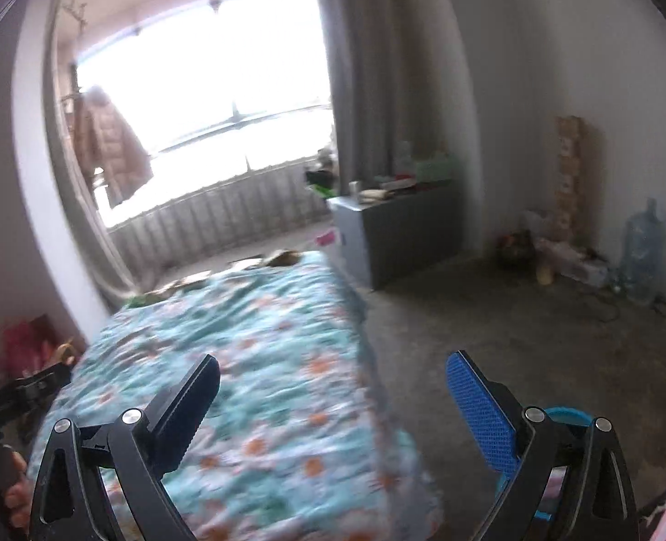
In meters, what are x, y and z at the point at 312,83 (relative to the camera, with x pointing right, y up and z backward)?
(-0.190, 1.706, -2.160)

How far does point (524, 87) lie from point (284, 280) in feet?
5.49

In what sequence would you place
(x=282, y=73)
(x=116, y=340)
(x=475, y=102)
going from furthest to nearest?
1. (x=282, y=73)
2. (x=475, y=102)
3. (x=116, y=340)

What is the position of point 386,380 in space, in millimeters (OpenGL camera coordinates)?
(174, -357, -855)

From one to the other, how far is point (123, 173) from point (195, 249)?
3.184 ft

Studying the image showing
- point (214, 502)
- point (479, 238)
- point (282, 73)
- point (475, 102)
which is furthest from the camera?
point (282, 73)

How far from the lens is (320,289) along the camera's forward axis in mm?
487

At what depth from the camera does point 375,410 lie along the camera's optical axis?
0.880 feet

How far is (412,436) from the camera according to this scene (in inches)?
25.82

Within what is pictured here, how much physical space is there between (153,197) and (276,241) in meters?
1.18

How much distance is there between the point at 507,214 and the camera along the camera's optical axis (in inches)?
52.70

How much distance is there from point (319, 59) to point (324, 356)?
2.69m

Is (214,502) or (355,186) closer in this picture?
(214,502)

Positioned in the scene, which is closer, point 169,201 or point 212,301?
point 212,301

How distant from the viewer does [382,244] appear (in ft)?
4.19

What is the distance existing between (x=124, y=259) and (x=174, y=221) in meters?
0.63

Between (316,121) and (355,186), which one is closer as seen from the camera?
(355,186)

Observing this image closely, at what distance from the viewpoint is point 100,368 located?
0.37m

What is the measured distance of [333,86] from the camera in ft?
3.95

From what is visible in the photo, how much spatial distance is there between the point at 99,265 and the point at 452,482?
5.886 feet

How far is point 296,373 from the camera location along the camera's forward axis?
321 millimetres

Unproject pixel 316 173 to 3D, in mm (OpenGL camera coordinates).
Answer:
(-116, 678, -1898)

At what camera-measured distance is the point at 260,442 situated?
0.775 feet
